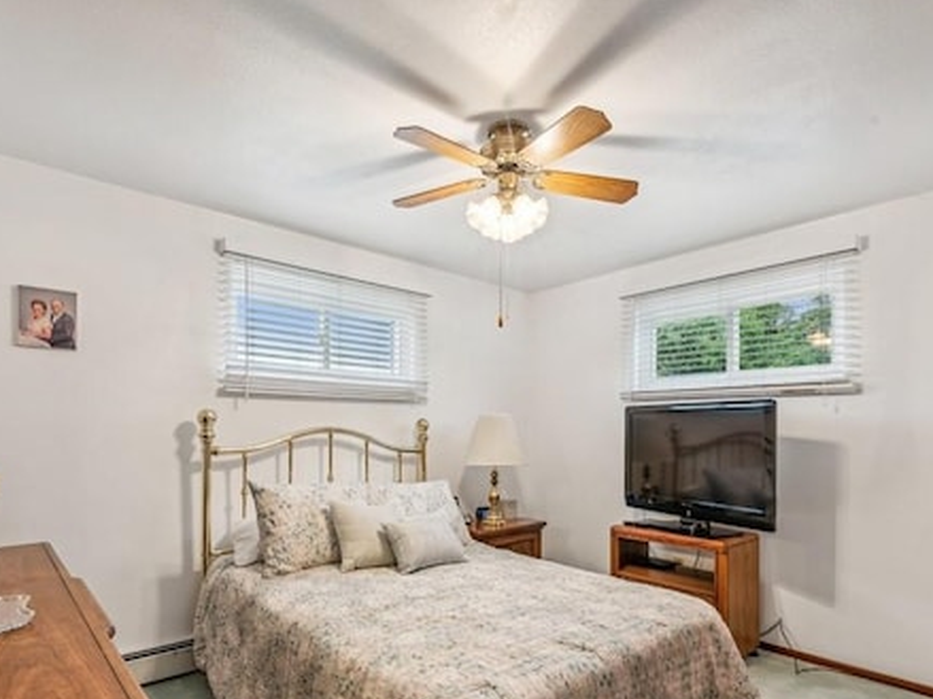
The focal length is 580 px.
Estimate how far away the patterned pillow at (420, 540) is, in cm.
275.6
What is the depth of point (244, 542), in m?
2.812
